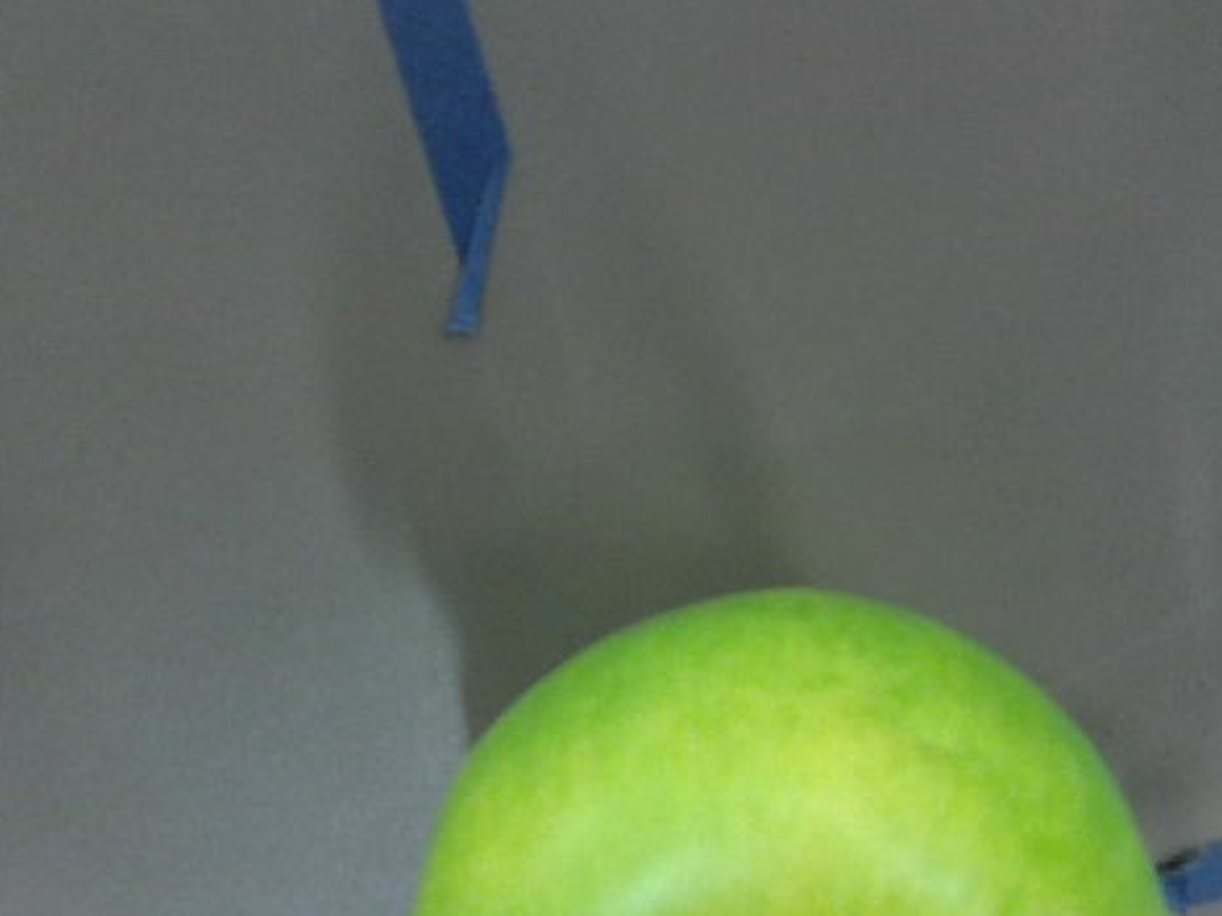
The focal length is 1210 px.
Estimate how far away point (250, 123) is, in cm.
14.3
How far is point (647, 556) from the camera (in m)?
0.157
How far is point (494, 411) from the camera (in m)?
0.152
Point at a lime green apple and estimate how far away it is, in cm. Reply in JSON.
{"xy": [784, 875], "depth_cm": 11.1}
